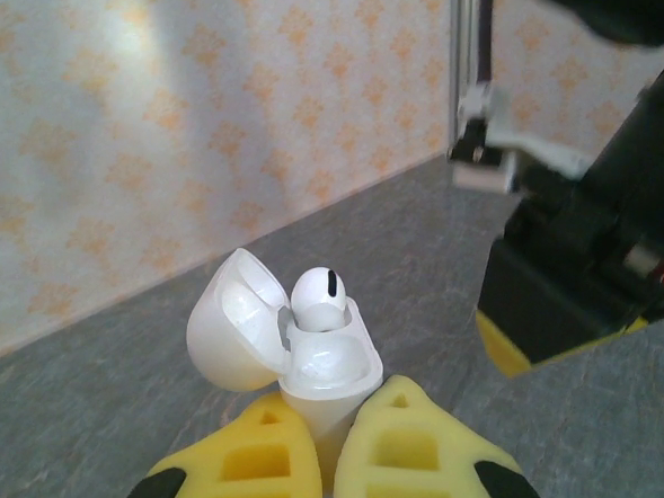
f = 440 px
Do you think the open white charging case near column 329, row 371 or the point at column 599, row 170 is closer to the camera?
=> open white charging case near column 329, row 371
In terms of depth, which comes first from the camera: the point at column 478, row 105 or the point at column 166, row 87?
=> point at column 478, row 105
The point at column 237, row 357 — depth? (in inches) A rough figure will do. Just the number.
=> 3
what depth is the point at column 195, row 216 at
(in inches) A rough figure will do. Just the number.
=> 25
